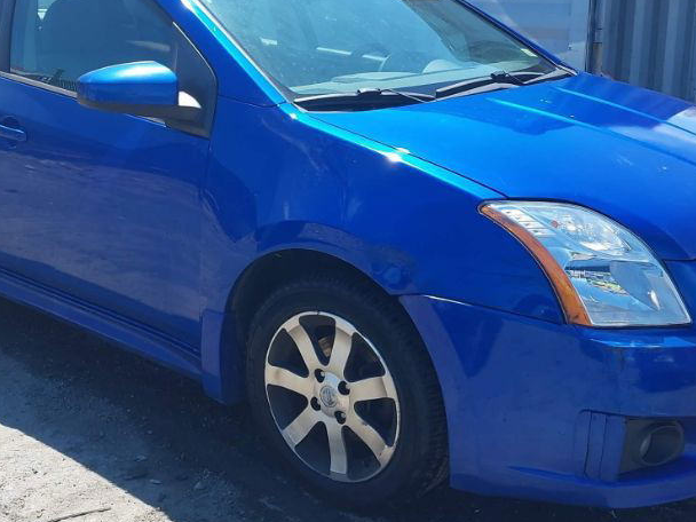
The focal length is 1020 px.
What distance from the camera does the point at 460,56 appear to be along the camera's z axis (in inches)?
149

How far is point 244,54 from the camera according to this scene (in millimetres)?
3227

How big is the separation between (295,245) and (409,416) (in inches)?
22.4

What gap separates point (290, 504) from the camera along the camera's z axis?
3148 millimetres

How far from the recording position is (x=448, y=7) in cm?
419

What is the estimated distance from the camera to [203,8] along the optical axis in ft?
11.0

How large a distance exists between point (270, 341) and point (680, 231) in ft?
3.98

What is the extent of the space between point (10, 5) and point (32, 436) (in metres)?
1.69

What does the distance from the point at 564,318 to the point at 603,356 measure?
0.42 ft

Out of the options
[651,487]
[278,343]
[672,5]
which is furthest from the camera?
[672,5]

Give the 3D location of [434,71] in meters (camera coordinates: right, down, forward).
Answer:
(0.31, -0.67, 3.59)

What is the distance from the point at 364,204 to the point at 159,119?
87 centimetres

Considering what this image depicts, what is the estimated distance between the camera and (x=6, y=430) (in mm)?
3596

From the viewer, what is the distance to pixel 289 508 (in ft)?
10.3

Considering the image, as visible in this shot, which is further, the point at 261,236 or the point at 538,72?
the point at 538,72

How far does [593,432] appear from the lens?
256cm

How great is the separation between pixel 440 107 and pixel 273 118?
53cm

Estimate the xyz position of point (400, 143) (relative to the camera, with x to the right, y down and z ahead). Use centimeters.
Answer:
(15, -33, 285)

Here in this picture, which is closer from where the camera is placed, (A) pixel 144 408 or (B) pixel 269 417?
(B) pixel 269 417

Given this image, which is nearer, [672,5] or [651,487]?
[651,487]

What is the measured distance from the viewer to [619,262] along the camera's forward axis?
2579mm

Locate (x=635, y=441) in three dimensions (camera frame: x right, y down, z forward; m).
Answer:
(0.71, 0.44, 2.57)

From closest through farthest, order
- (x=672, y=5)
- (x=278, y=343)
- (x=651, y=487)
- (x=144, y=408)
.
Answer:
(x=651, y=487) < (x=278, y=343) < (x=144, y=408) < (x=672, y=5)
